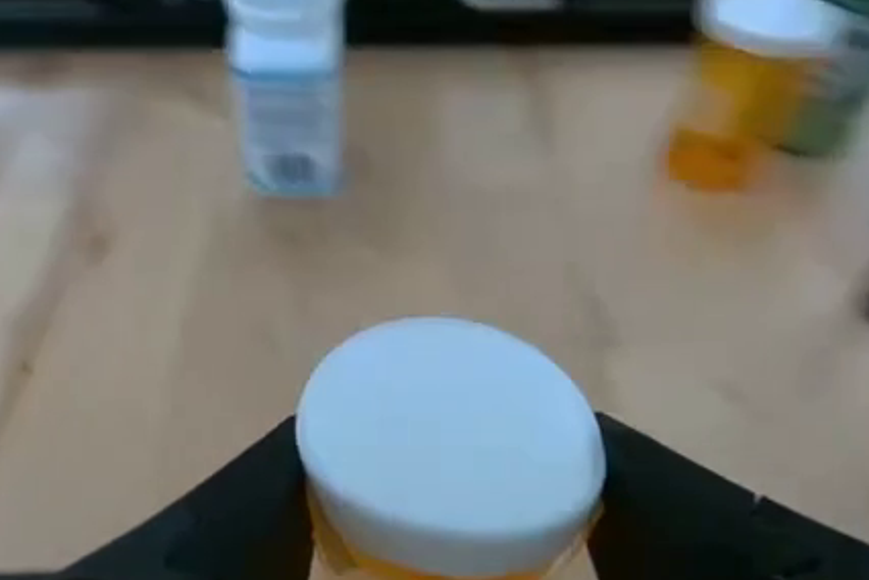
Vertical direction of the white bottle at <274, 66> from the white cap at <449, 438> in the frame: up
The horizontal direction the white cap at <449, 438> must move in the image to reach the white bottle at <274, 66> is left.
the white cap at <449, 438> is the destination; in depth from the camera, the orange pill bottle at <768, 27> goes closer
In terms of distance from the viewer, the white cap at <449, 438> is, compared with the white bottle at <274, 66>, closer.
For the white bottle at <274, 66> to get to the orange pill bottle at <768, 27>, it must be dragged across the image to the right.
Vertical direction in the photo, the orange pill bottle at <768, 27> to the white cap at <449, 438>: down.
